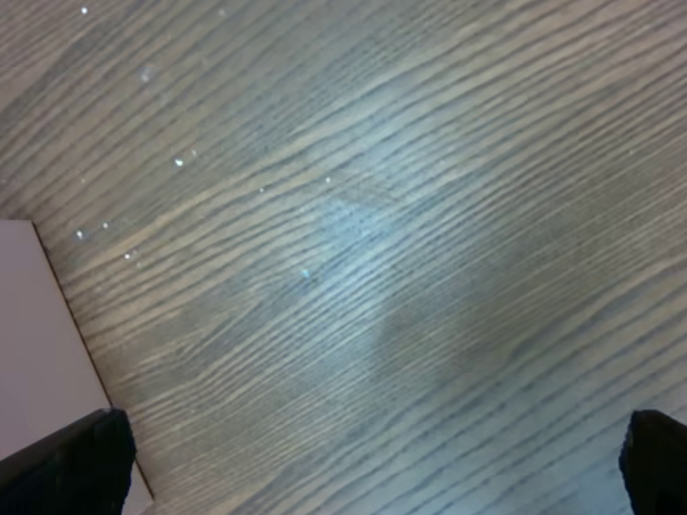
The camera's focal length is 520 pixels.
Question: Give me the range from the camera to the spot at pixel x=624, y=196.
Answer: 10.6 in

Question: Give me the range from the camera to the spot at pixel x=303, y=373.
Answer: 11.8 in

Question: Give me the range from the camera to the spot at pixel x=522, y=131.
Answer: 10.9 in

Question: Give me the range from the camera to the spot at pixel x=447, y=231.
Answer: 11.2 in

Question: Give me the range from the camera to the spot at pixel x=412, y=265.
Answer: 11.3 in

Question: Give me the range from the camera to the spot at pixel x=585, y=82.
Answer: 10.6 in

